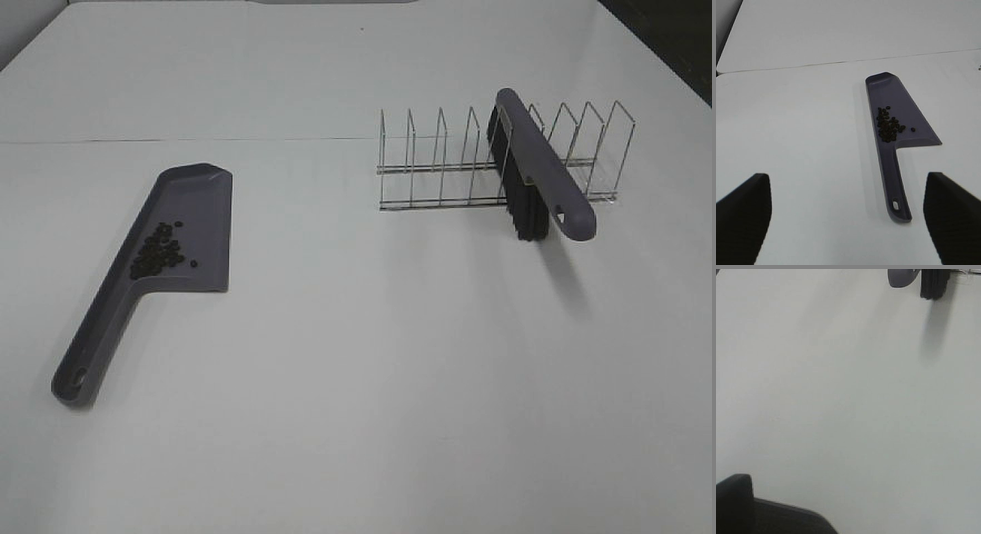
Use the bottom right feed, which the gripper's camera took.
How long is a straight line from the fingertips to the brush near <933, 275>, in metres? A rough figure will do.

0.43 meters

